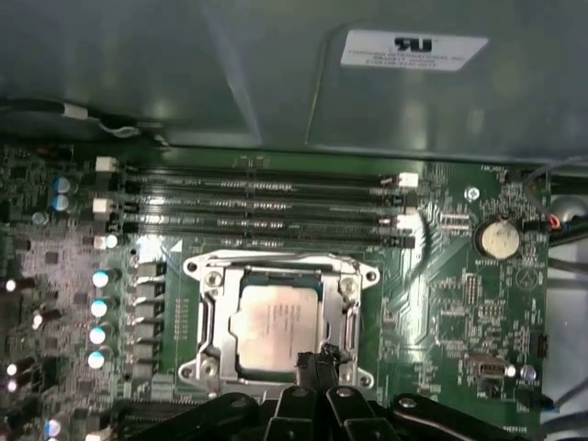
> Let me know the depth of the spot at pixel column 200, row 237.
19.3 cm.
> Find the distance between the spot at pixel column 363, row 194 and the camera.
19.1 cm.
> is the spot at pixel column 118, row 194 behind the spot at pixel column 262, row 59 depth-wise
Yes.
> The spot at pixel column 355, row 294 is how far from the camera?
18.9 cm.
